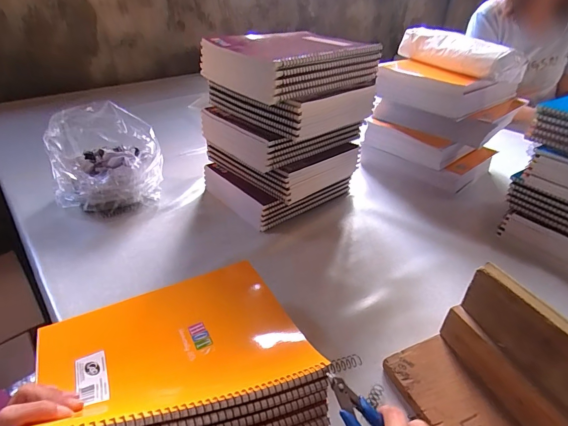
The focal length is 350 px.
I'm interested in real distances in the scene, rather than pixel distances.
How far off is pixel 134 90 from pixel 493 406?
4.454ft

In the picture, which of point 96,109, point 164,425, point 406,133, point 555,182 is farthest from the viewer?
point 406,133

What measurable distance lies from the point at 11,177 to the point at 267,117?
1038 millimetres

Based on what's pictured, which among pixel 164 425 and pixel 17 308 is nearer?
pixel 164 425

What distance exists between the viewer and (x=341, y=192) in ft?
2.429

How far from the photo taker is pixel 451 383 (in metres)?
0.384

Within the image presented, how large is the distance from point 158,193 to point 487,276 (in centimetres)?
56.9

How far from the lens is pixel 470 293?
403 mm

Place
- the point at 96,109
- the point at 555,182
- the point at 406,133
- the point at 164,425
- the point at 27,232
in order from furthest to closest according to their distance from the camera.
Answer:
the point at 406,133 > the point at 96,109 > the point at 27,232 > the point at 555,182 > the point at 164,425

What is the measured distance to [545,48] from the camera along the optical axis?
1.085m

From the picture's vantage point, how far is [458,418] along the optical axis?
1.161 feet

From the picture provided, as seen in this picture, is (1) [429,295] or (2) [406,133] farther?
(2) [406,133]

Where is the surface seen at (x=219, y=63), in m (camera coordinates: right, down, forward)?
(-0.108, -0.250, 0.576)

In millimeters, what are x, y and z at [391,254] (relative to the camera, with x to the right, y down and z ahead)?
(185, 72, 592)

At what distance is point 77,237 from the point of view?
60.1cm

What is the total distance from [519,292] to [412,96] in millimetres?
491

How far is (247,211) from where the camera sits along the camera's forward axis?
25.79 inches

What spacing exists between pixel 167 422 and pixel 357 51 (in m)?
0.571

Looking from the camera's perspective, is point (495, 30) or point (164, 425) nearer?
point (164, 425)

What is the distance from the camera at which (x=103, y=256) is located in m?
0.562

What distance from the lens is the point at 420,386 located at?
0.382 metres

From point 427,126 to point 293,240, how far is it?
38.5 cm

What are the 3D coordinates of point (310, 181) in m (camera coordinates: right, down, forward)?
(0.048, -0.057, 0.619)
